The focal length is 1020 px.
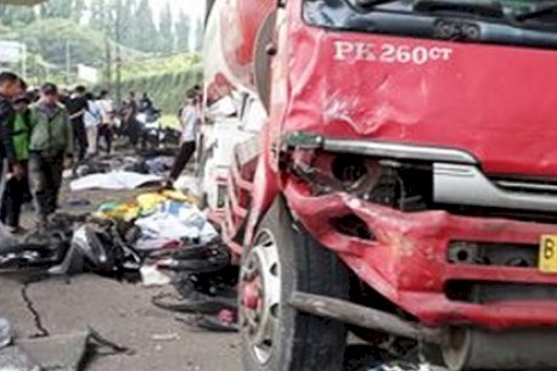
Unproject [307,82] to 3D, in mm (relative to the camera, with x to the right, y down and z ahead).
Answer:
(111, -401, 3956)

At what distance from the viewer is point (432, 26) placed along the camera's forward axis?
12.7ft

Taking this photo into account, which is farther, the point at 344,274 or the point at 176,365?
the point at 176,365

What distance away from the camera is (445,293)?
12.3 feet

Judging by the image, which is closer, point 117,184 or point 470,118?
point 470,118

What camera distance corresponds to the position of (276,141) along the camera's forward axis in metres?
4.17

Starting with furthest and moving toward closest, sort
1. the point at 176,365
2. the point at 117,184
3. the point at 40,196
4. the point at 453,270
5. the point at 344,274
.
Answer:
the point at 117,184 → the point at 40,196 → the point at 176,365 → the point at 344,274 → the point at 453,270

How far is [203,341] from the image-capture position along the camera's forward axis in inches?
256

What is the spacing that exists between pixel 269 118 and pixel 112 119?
26.0m

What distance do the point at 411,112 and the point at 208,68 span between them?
17.2ft

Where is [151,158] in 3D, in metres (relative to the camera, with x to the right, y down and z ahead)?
(-2.64, -0.56, 21.12)

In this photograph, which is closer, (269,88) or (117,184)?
(269,88)

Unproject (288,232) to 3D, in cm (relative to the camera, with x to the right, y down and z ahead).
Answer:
(5, 21, 448)

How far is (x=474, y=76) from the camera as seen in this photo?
3815mm

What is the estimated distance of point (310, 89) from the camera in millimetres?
3931

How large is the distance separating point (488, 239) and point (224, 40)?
3.97m

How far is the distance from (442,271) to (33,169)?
8033 mm

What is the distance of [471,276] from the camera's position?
3722 mm

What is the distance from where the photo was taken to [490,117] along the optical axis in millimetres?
3810

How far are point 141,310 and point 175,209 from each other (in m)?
3.13

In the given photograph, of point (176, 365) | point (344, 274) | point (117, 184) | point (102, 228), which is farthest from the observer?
point (117, 184)

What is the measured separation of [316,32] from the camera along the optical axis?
3944 mm

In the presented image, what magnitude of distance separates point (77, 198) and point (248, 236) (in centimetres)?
1066
